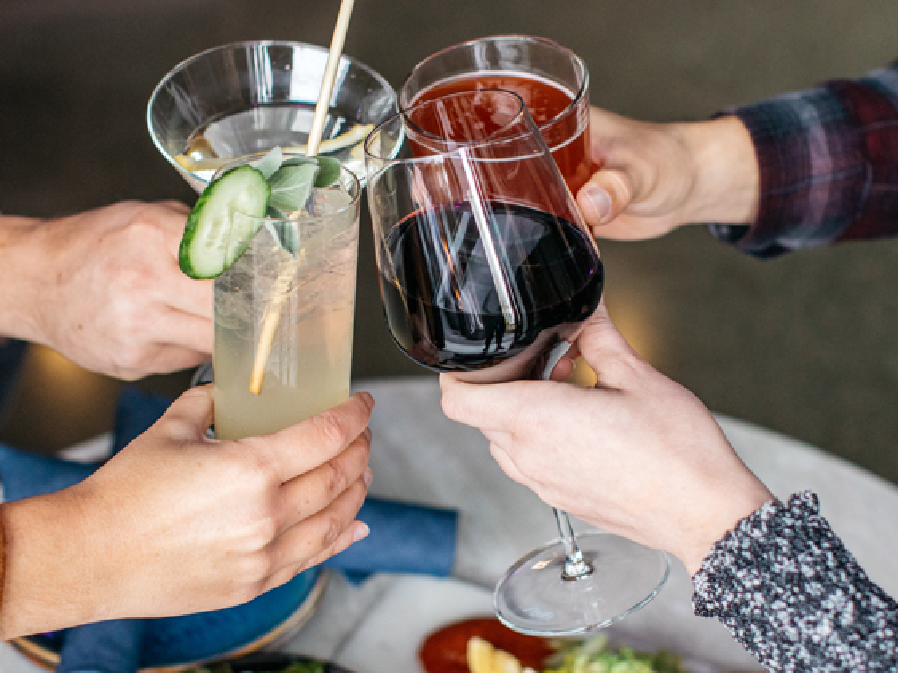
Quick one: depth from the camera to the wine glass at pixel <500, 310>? roughly 0.652 metres
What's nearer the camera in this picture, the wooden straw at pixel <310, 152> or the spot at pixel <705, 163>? the wooden straw at pixel <310, 152>
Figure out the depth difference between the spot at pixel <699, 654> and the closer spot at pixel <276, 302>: roughly 0.207 metres
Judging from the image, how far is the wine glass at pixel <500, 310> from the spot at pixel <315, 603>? roughly 0.300 metres
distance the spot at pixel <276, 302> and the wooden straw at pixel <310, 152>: roughly 0.064 metres
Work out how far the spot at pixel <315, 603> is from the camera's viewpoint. roughly 0.895 metres
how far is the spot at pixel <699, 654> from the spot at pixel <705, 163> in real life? roughly 0.281 metres
